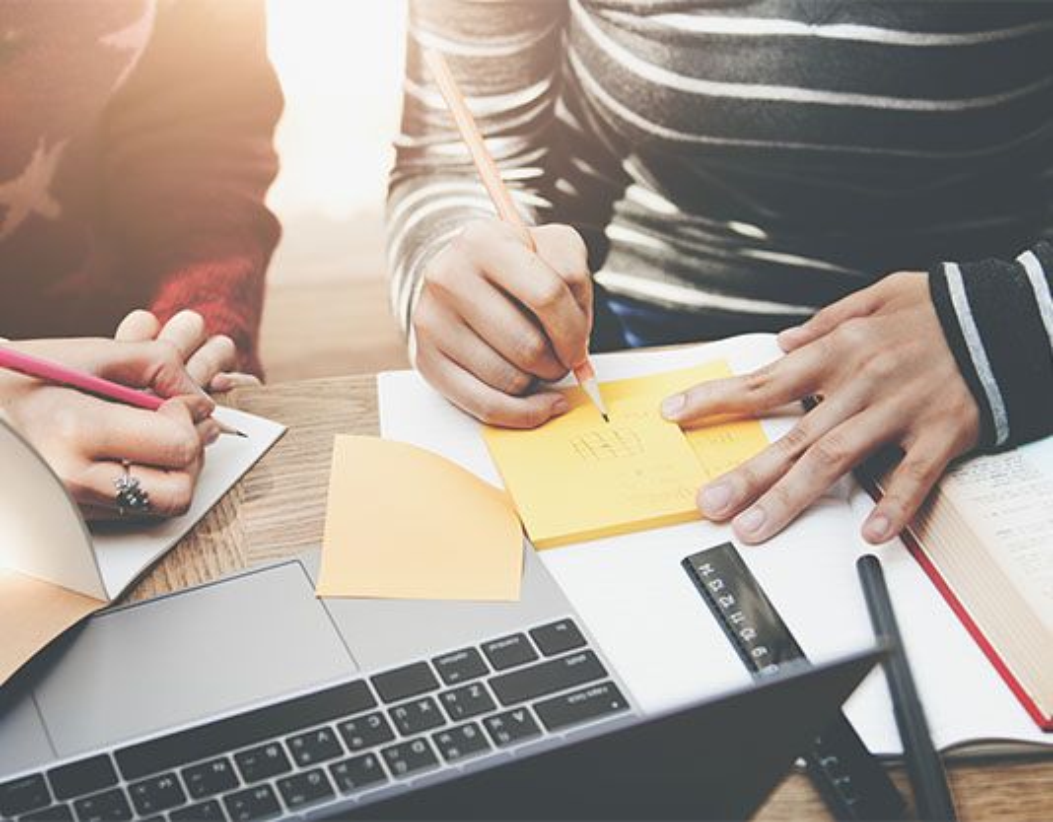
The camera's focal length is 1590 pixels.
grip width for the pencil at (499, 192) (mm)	8
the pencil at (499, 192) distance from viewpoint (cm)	69
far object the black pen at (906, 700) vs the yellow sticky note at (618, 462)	yellow sticky note
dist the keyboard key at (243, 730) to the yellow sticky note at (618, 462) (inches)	8
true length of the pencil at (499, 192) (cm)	18
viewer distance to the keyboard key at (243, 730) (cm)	53
